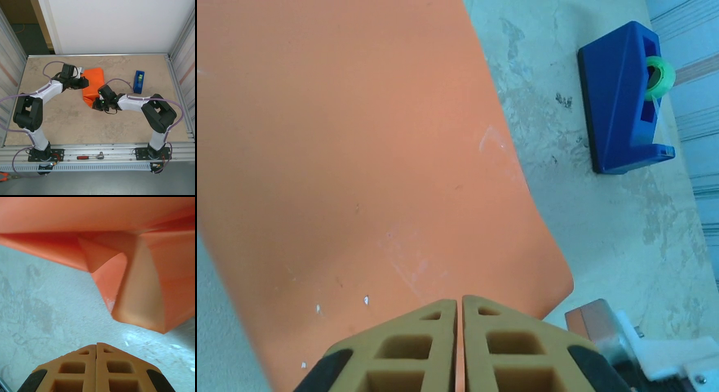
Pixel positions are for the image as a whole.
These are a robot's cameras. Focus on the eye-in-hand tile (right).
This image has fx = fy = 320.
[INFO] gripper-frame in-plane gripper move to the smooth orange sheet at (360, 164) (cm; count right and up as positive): -6.0, 0.3
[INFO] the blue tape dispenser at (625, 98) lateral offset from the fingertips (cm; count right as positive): 17.9
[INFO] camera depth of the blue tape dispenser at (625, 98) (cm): 33.5
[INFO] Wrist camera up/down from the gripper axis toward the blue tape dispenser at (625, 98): up
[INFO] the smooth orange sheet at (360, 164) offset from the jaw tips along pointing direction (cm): 11.5
